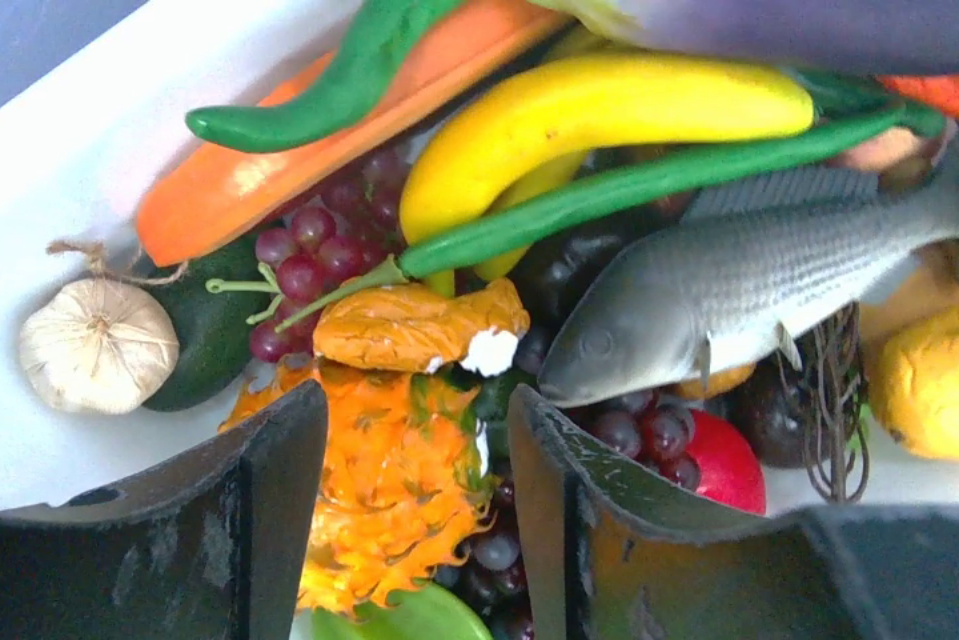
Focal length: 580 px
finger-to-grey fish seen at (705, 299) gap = 122mm
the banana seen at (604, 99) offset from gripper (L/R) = 60mm right
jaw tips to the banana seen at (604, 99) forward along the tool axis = 99mm
